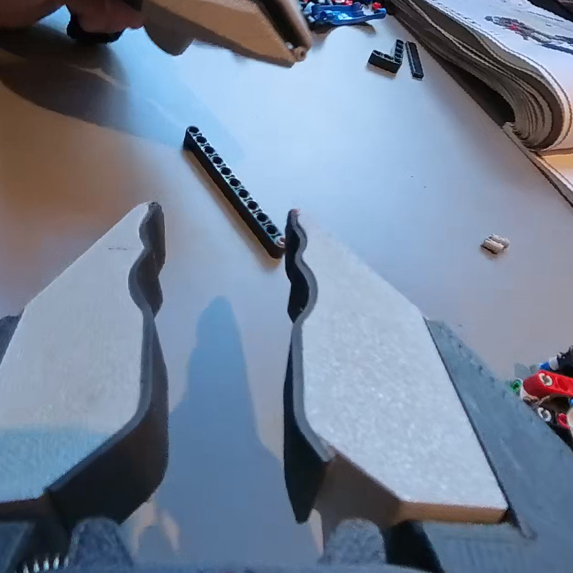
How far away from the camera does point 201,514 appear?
0.160 m

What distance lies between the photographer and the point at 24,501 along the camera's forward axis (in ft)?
0.199

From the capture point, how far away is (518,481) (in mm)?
72

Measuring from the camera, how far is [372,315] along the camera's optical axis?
0.098 metres

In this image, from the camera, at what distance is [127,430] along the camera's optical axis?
7.0cm

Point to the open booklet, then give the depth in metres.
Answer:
(559, 79), 0.342 metres

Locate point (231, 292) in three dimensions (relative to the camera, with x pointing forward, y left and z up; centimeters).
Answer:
(21.2, 2.5, -0.2)

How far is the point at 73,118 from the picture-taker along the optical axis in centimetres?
23.8

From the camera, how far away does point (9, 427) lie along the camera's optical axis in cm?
6.9

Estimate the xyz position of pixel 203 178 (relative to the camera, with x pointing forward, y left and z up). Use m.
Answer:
(0.245, 0.043, 0.054)

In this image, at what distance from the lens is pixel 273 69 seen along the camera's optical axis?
0.324 metres
